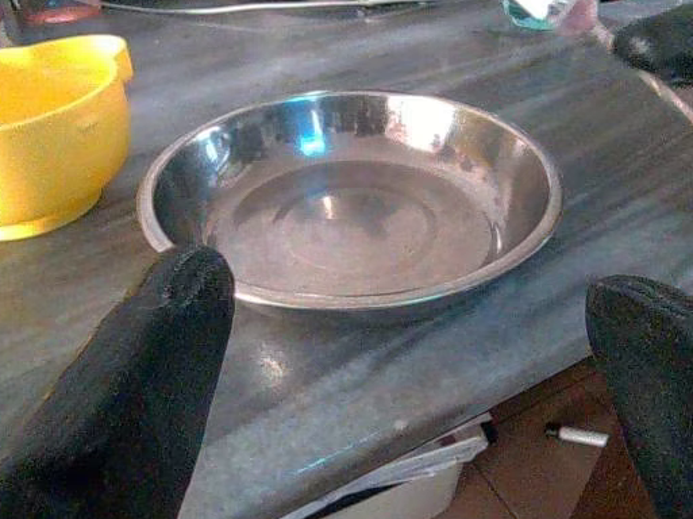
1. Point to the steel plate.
(355, 207)
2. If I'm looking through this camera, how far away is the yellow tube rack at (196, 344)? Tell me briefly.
I don't see a yellow tube rack.
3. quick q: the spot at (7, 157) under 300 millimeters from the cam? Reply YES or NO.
YES
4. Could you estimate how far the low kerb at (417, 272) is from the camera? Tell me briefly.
The camera can't see the low kerb from here.
